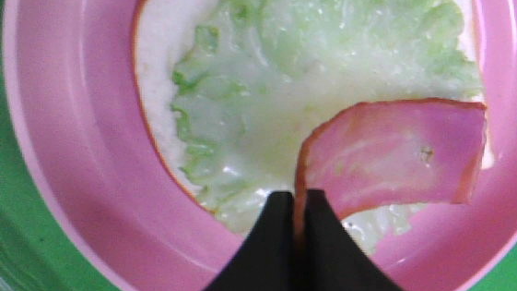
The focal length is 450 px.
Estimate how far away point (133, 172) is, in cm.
16.5
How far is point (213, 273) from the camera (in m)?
0.174
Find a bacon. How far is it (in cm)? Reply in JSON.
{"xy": [390, 151], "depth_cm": 16.0}
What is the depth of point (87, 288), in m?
0.177
